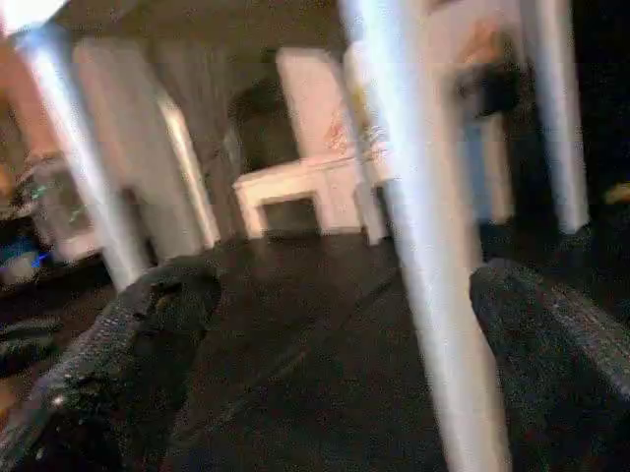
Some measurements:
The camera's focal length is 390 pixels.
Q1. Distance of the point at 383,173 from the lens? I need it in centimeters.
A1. 84.5 cm

